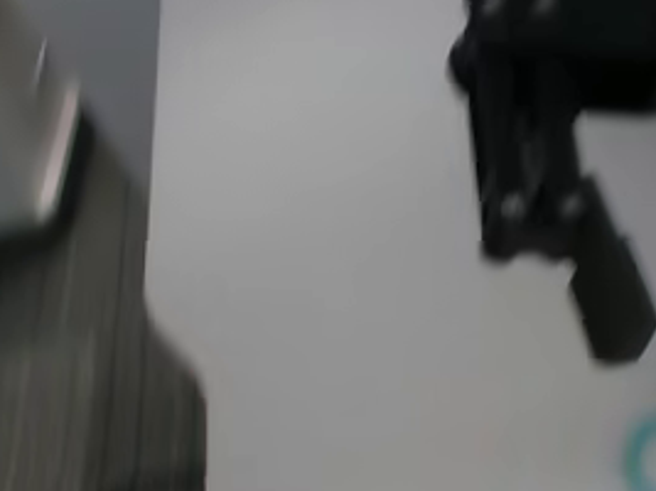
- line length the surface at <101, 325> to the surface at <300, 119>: 44.1 inches
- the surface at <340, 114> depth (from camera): 20.7 inches
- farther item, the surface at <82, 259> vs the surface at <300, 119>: The surface at <82, 259>
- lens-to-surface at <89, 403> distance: 61.0 inches
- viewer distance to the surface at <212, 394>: 18.0 inches
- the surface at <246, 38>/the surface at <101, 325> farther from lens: The surface at <101, 325>
